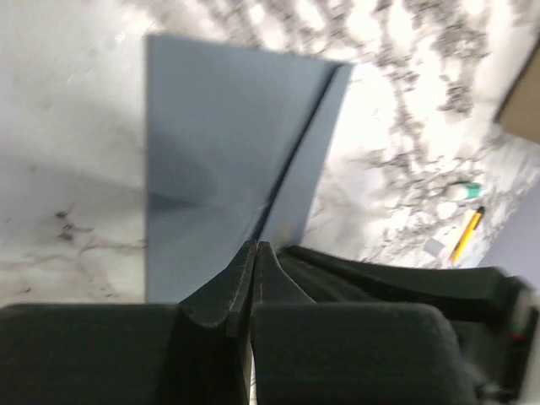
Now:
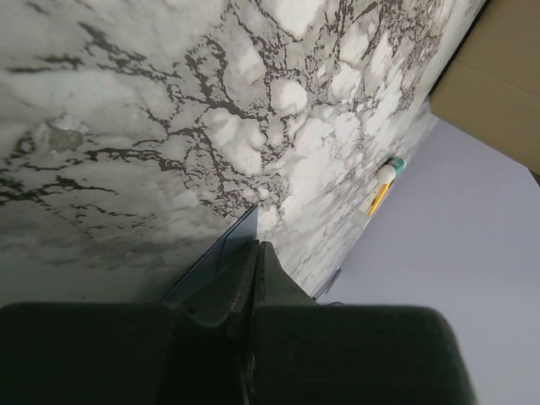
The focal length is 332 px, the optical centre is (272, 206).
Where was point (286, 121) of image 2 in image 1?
[306, 32]
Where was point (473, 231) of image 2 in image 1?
out of view
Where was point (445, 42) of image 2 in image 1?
[496, 47]
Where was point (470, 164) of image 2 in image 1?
out of view
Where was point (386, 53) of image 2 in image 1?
[407, 19]
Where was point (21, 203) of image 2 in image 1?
out of view
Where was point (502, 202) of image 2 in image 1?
out of view
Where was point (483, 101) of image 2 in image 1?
out of view
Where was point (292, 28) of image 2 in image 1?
out of view
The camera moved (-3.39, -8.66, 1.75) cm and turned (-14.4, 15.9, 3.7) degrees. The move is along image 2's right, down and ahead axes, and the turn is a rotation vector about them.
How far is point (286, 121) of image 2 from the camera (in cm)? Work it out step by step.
Match in image 1: (306, 32)
Lens distortion: small
With the camera's turn undone = (306, 32) rotated by (14.4, -15.9, -3.7) degrees = (193, -97)
Shift in y = -97 - 121 = -218 px
Pixels from centre = -97 - 206 = -303 px
Depth = (focal length * move down - pixels from centre * move ahead) / shift = (332 * (-8.66) - (-303) * 1.75) / (-218) = (-2875.12 - (-530.25)) / (-218) = -2344.87 / (-218) = 10.8 cm
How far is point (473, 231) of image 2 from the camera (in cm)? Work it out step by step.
Match in image 1: out of view, so can't triangulate
Depth: about 80.7 cm
